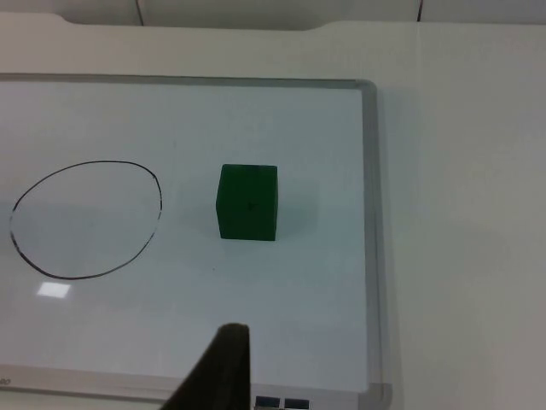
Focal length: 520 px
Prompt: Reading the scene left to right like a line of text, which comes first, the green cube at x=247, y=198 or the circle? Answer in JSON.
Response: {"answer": "the circle"}

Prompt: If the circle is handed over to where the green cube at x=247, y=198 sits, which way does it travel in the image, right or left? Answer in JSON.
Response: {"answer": "right"}

